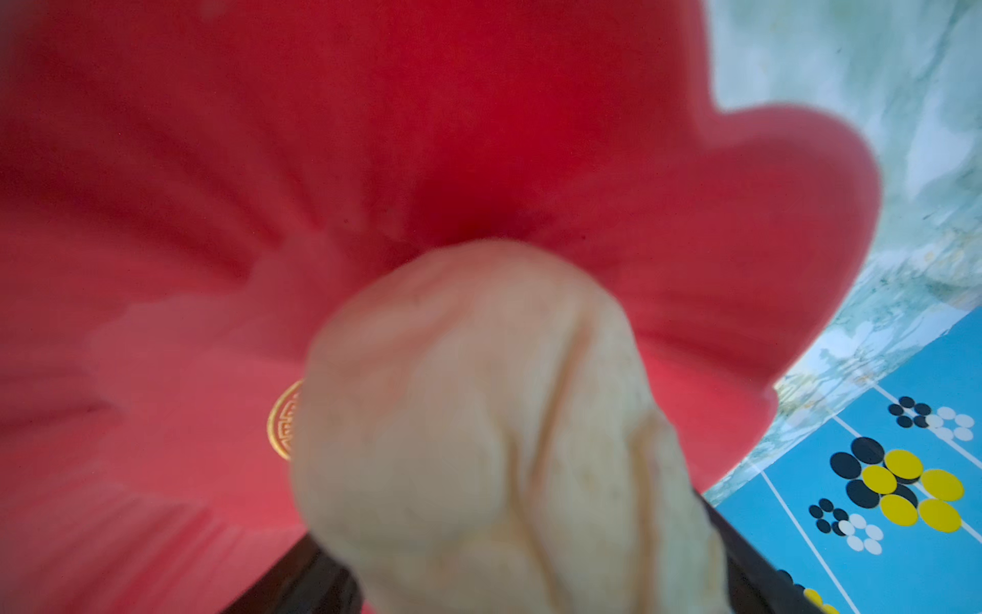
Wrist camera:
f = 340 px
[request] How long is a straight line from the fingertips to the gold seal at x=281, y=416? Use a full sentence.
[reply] The distance from the fingertips to the gold seal at x=281, y=416 is 7.3 cm.
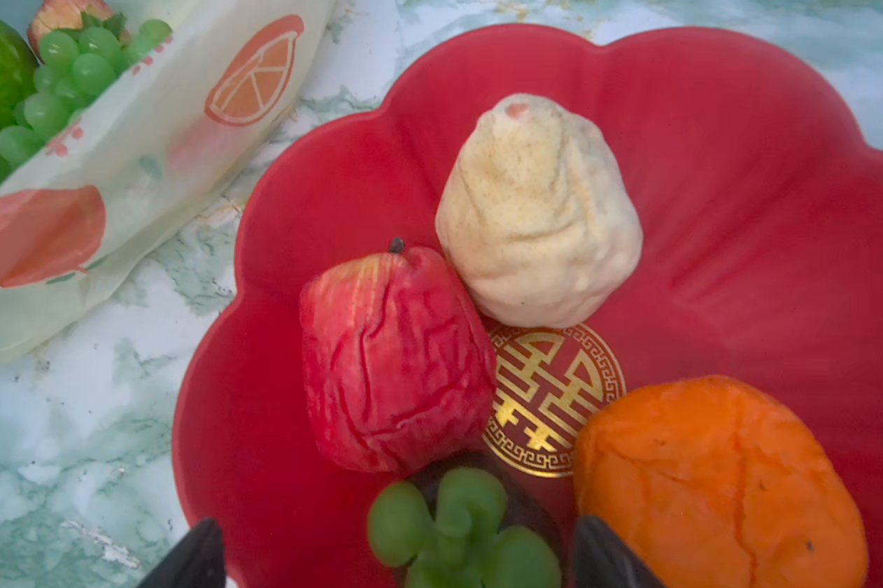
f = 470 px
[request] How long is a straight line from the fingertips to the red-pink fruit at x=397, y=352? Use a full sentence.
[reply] The distance from the fingertips to the red-pink fruit at x=397, y=352 is 5.3 cm.
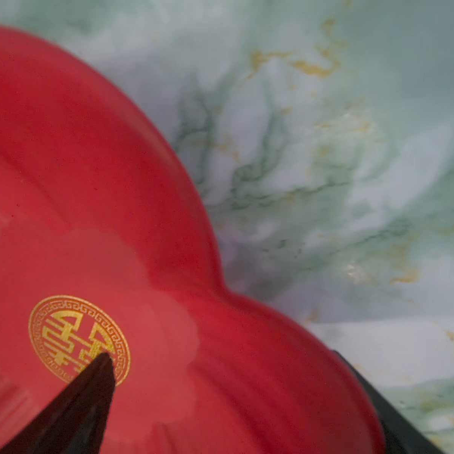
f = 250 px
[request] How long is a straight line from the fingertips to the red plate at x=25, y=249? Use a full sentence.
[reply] The distance from the fingertips to the red plate at x=25, y=249 is 9.2 cm.
